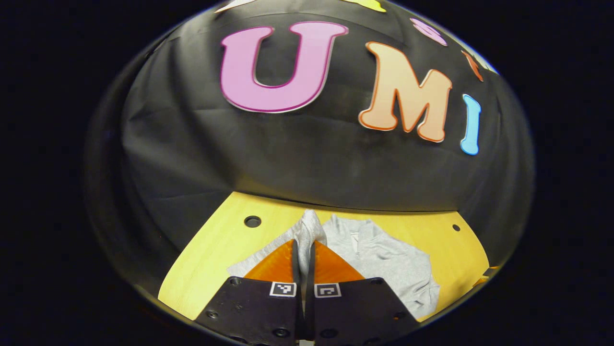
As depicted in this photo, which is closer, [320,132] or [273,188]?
[320,132]

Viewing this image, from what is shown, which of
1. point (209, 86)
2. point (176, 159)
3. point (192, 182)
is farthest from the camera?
point (192, 182)

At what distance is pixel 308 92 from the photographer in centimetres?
30.9

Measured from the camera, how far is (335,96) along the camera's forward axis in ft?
1.033

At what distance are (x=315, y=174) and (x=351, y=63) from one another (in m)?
0.360

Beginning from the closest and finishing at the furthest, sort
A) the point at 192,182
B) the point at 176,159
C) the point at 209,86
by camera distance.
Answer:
the point at 209,86, the point at 176,159, the point at 192,182

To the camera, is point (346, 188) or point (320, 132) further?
point (346, 188)

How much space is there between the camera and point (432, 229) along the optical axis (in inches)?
16.42

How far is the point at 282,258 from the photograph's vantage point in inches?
3.89

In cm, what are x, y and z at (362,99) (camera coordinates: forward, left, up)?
(31.1, -13.3, 21.0)

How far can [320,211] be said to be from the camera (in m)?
0.501

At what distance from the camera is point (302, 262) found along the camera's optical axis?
3.97 inches

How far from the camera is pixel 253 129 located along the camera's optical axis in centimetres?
37.0

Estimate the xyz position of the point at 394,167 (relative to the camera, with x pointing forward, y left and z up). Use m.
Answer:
(0.411, -0.264, 0.029)

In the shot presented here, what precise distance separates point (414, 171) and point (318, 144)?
32.6 cm

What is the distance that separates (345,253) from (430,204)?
420 millimetres

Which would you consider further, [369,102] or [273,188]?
[273,188]

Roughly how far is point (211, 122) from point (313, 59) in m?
0.324

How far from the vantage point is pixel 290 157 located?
0.418 meters

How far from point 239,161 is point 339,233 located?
37.8cm

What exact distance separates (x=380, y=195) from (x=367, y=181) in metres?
0.084

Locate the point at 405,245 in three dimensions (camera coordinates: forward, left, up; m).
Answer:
(0.345, -0.292, -0.234)

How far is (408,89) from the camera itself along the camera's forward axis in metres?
0.275
